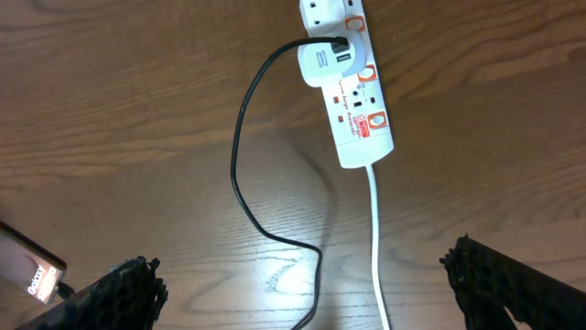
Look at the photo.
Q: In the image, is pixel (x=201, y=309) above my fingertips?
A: no
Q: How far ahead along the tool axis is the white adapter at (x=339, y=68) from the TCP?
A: 24.5 cm
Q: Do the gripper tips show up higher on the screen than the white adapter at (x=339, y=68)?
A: no
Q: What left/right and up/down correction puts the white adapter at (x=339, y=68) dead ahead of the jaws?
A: 4.8 cm to the right / 3.4 cm up
